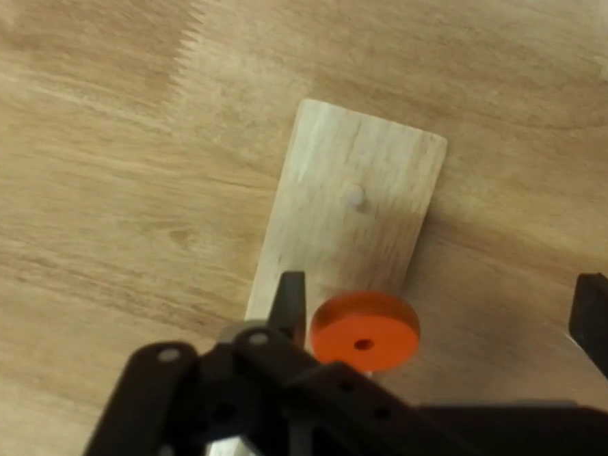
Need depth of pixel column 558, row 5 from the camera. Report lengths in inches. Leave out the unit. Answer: 6.7
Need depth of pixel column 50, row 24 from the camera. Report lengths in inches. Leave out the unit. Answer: 7.1
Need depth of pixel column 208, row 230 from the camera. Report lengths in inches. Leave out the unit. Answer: 7.7
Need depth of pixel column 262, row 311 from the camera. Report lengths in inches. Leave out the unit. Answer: 7.5
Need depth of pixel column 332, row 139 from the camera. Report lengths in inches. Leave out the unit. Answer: 6.9
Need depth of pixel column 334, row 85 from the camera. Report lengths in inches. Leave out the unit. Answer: 7.1
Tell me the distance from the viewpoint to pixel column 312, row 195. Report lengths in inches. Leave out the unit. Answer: 7.1
